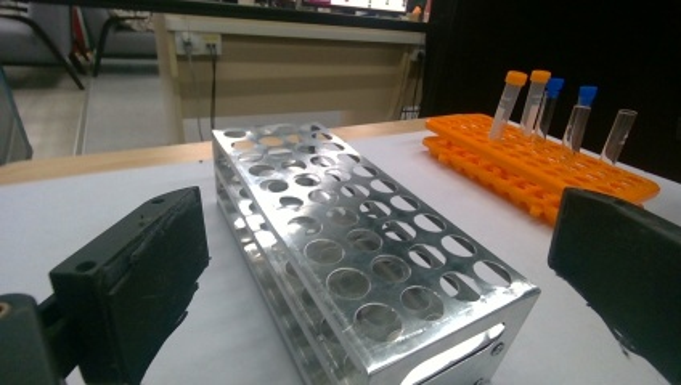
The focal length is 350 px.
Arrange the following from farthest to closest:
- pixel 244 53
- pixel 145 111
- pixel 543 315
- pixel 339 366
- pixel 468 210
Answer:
1. pixel 145 111
2. pixel 244 53
3. pixel 468 210
4. pixel 543 315
5. pixel 339 366

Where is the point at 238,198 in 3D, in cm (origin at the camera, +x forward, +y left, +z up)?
(24.9, 7.3, -0.4)

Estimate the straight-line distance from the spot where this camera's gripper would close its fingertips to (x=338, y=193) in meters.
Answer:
0.11

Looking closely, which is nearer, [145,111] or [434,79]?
[434,79]

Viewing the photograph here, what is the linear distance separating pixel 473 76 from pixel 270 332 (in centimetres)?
150.4

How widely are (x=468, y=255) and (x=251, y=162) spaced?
156 mm

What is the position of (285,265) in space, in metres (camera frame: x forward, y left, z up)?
(0.188, 0.030, -0.039)

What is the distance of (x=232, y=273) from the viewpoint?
25.8 cm

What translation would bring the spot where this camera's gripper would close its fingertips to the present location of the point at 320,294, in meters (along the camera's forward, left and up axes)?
(0.038, 0.018, -0.042)

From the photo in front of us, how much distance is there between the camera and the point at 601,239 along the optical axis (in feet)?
0.25

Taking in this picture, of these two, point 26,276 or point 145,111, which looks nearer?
point 26,276

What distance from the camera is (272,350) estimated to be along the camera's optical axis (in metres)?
0.21

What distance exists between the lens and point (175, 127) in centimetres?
153.9

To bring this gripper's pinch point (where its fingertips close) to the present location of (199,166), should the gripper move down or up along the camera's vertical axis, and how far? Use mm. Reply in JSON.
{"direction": "up", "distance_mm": 32}

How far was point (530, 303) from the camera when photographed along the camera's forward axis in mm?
170

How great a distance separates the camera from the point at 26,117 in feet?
7.20

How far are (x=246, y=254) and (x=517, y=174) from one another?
293mm

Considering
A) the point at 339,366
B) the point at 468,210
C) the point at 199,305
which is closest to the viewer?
the point at 339,366

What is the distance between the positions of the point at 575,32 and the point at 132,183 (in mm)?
1319

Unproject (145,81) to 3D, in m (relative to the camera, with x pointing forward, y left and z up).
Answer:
(3.279, 1.846, 1.057)

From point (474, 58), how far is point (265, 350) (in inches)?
59.74

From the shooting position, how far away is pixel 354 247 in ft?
0.58

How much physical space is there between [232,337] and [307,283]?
0.09 meters

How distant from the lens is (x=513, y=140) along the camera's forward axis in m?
0.44

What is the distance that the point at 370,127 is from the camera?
2.096ft

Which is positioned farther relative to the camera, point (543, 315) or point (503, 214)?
point (503, 214)

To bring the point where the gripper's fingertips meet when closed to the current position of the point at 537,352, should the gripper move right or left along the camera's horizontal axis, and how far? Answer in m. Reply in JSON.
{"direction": "right", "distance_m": 0.118}
